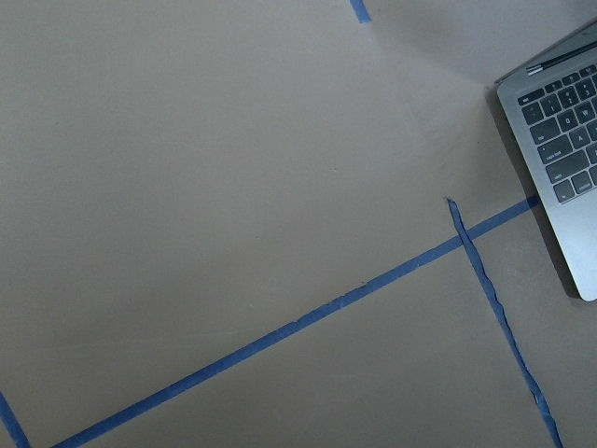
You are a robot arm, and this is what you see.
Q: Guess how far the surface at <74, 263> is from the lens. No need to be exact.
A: The surface at <74, 263> sits 0.35 m from the camera.
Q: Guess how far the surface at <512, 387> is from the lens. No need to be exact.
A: The surface at <512, 387> sits 0.39 m from the camera.
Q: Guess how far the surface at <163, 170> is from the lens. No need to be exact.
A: The surface at <163, 170> sits 0.36 m from the camera.
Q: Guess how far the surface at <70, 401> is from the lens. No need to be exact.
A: The surface at <70, 401> sits 0.35 m from the camera.
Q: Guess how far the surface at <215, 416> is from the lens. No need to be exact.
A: The surface at <215, 416> sits 0.36 m from the camera.
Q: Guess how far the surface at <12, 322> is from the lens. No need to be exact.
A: The surface at <12, 322> sits 0.34 m from the camera.
